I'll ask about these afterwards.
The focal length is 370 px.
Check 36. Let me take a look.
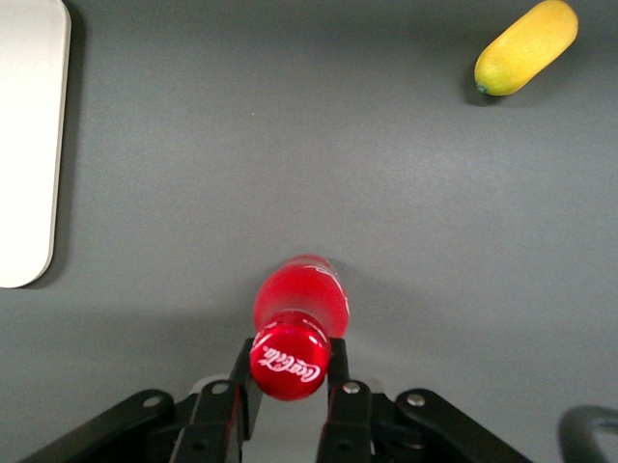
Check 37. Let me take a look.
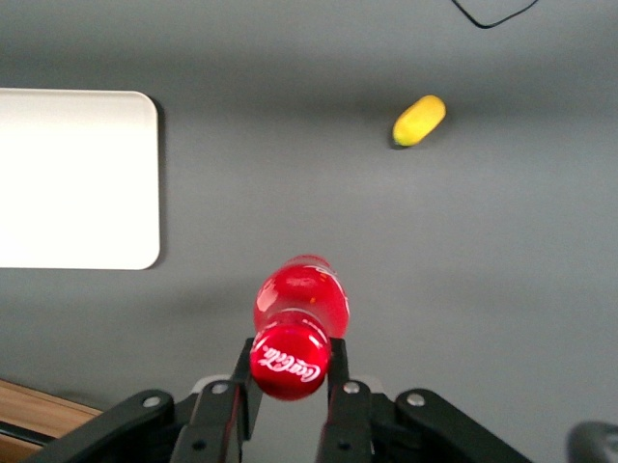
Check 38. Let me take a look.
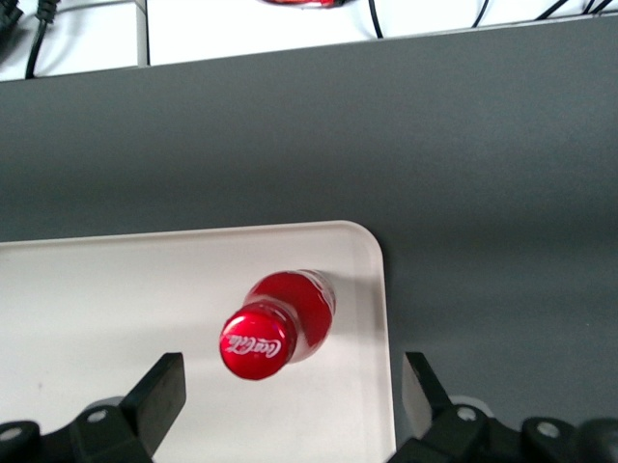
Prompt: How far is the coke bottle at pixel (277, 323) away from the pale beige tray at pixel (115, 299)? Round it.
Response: That's roughly 25 centimetres.

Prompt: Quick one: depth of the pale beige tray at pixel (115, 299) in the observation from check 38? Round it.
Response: Approximately 33 centimetres.

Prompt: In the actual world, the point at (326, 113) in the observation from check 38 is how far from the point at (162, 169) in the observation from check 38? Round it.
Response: Around 16 centimetres, point to point.

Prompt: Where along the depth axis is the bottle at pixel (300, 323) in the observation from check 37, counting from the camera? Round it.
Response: 13 centimetres.

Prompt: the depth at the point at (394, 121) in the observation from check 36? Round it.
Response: About 33 centimetres from the camera.

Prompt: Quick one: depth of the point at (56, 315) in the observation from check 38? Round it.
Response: Approximately 33 centimetres.

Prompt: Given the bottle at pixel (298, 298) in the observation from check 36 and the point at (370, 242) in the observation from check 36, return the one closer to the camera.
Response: That's the bottle at pixel (298, 298) in the observation from check 36.

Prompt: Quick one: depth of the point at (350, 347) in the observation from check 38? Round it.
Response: I'd say 31 centimetres.

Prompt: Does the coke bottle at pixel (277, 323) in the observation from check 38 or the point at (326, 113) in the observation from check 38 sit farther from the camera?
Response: My answer is the point at (326, 113) in the observation from check 38.

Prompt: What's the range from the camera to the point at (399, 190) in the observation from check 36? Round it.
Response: Looks like 32 centimetres.

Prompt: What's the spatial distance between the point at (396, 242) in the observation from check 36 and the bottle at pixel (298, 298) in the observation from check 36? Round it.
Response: It comes to 17 centimetres.

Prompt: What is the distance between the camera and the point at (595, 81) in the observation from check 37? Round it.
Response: It's roughly 57 centimetres from the lens.

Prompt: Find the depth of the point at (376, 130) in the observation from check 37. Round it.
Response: It's about 57 centimetres away.

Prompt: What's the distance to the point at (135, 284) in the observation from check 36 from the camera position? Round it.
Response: Roughly 33 centimetres.

